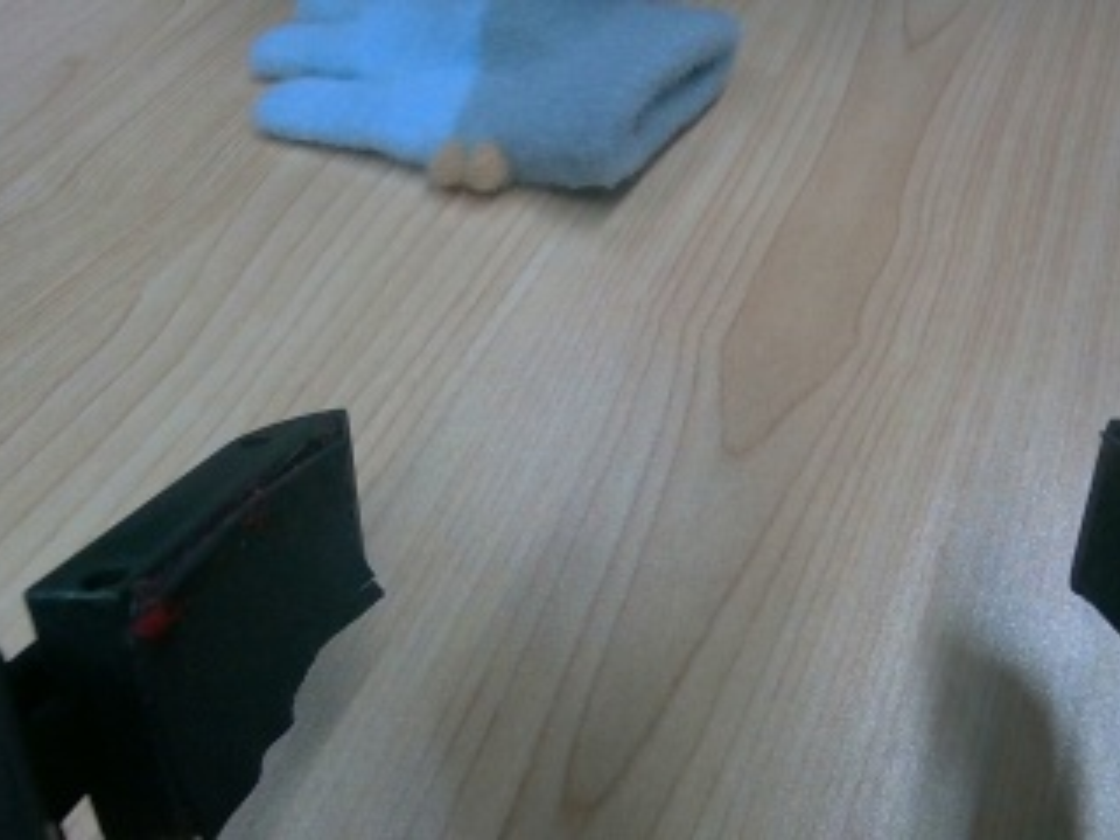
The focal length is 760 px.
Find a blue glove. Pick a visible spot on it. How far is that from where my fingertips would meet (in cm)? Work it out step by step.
Where the fingertips would meet: pixel (712, 471), depth ≈ 11.4 cm
Blue glove: pixel (537, 92), depth ≈ 16.2 cm
Ahead = object depth - fingertip depth = 16.2 - 11.4 = 4.8 cm
Right of the fingertips ≈ -3.3 cm
Down from the fingertips ≈ -7.8 cm
Total distance = √(ahead² + right² + down²) = √(4.8² + (-3.3)² + (-7.8)²) = 9.7 cm
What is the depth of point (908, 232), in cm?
15.3
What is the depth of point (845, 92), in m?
0.181
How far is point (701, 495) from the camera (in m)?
0.123
